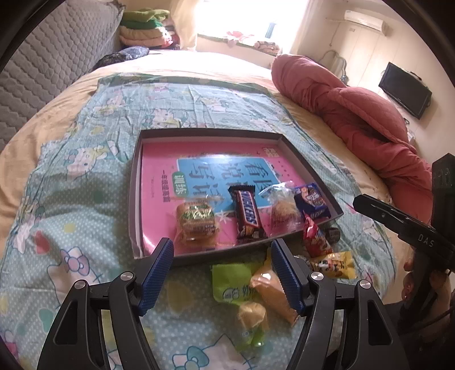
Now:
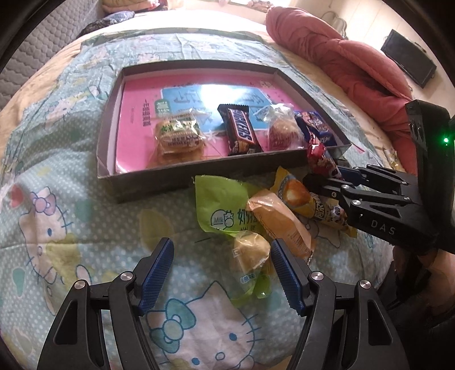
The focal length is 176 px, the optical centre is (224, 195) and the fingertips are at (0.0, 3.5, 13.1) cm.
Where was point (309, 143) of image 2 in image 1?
[305, 226]
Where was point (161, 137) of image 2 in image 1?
[183, 225]
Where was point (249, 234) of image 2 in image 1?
[250, 303]
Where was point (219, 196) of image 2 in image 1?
[229, 278]
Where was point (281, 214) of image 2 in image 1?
[275, 289]
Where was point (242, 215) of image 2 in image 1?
[246, 289]
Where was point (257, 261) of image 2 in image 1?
[255, 322]
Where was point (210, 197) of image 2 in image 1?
[223, 279]
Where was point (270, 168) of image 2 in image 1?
[270, 247]
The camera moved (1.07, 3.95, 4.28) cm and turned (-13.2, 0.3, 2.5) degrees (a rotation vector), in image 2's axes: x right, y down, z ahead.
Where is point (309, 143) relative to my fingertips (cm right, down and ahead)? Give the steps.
In image 1: (305, 226)
Lens distortion: too large to triangulate
Depth by eye ≈ 14.9 cm
Right of the camera ≈ 8.2 cm
Down from the camera ≈ -4.9 cm
Offset = (right, down, depth) - fingertips = (8.2, -4.9, 14.9) - (0.0, 3.5, 13.1) = (8.2, -8.4, 1.8) cm
Would the fingertips close on that exact spot? no
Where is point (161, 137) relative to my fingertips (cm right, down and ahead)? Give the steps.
In image 1: (183, 225)
Lens distortion: too large to triangulate
Depth by eye ≈ 13.5 cm
Right of the camera ≈ -5.3 cm
Down from the camera ≈ -4.8 cm
Offset = (right, down, depth) - fingertips = (-5.3, -4.8, 13.5) - (0.0, 3.5, 13.1) = (-5.3, -8.3, 0.4) cm
Would the fingertips close on that exact spot? no
